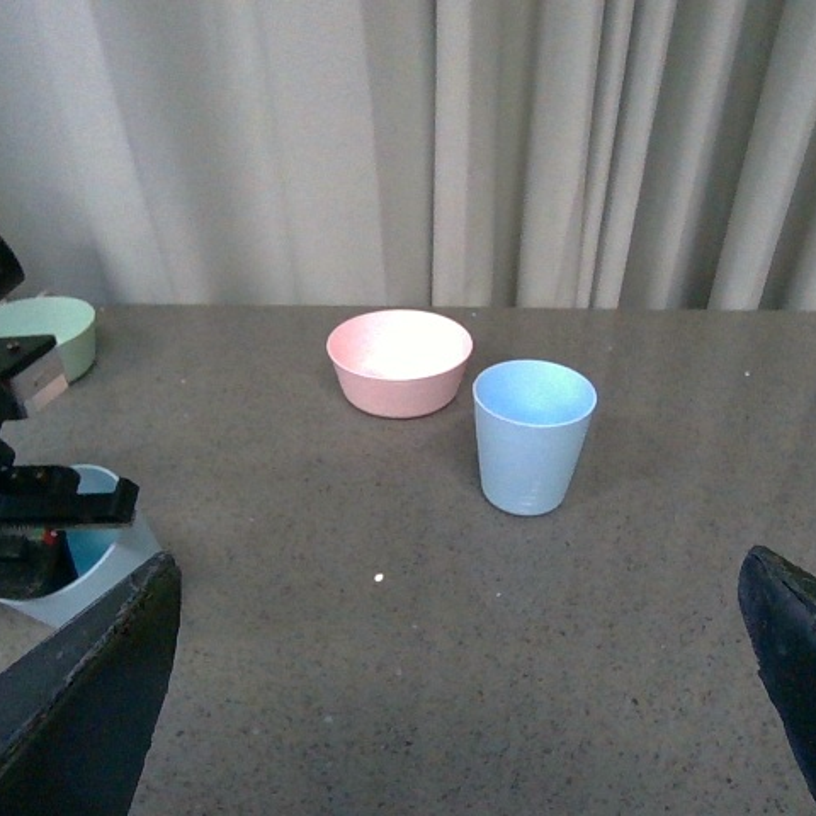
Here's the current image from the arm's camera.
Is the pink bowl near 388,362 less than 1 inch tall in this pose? no
